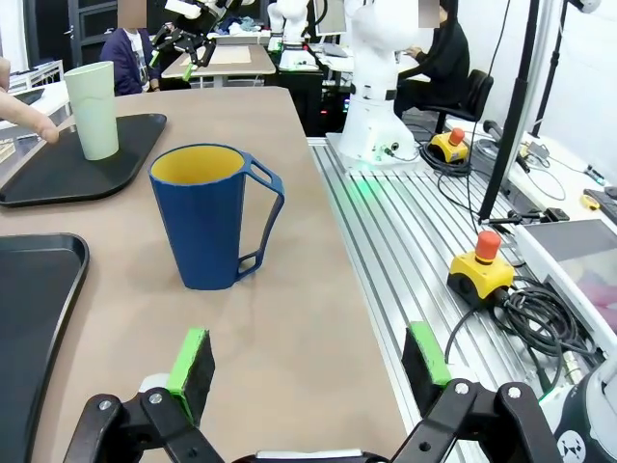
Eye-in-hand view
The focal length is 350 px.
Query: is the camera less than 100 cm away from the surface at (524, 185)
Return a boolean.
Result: true
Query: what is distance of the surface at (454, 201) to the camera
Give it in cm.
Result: 76.1
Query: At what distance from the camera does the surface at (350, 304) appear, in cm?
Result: 31.4
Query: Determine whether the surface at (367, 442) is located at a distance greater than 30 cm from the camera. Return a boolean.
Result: false
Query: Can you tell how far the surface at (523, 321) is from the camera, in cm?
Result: 43.7
